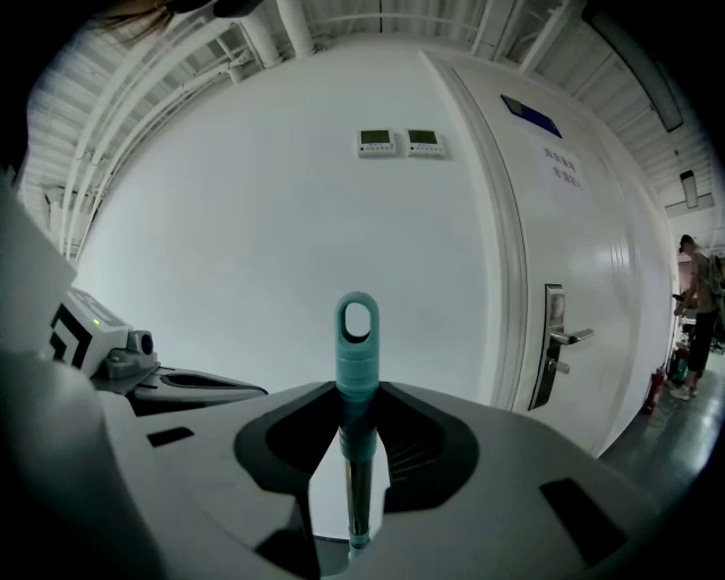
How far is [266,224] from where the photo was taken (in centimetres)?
35.0

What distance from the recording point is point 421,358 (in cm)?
32.5

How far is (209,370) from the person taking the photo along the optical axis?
1.174ft

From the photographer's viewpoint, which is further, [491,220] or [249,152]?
[249,152]

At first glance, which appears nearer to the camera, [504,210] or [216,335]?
[504,210]

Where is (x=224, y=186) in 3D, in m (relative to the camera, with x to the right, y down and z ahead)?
(-0.389, -0.304, 0.363)

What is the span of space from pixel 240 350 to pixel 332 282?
0.282 metres

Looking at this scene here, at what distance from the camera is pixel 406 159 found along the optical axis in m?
0.328

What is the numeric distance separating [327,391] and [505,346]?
0.381 m

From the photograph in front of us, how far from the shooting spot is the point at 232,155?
1.195ft

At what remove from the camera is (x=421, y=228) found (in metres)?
0.326

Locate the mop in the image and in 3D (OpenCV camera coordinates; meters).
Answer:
[357,327], at (-0.008, 0.070, 0.333)

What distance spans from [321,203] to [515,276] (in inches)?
17.69

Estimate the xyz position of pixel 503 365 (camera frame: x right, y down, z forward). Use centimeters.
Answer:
(30.4, 15.5, 28.7)

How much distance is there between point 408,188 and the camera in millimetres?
327

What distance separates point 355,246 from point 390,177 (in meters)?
0.177

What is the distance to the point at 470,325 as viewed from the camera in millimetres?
318
